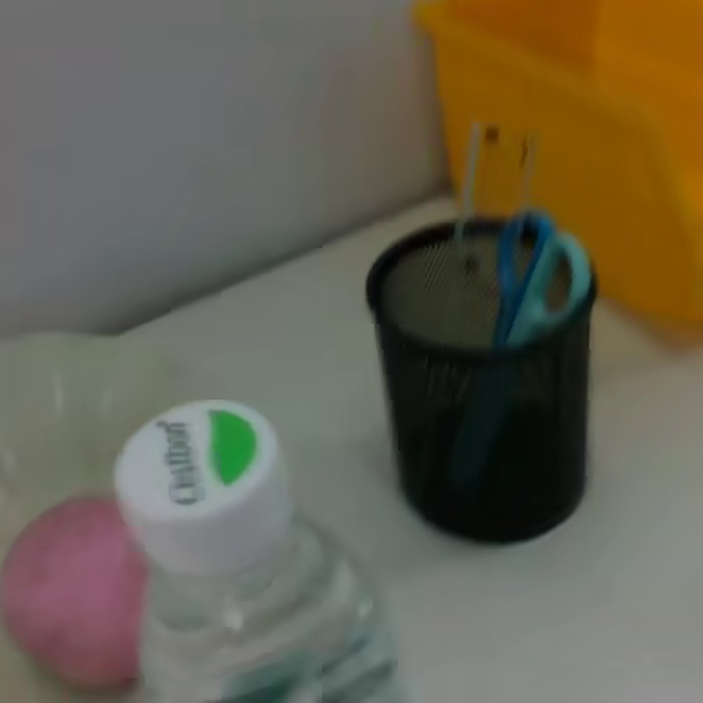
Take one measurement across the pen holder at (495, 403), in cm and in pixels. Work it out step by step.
Physical span ≈ 12.6 cm
Edges: (468, 537), (484, 222)
Span in pixels = √((484 - 468)² + (537 - 222)²) = 315 px
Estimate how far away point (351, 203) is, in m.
0.563
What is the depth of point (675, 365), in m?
0.473
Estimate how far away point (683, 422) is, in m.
0.441
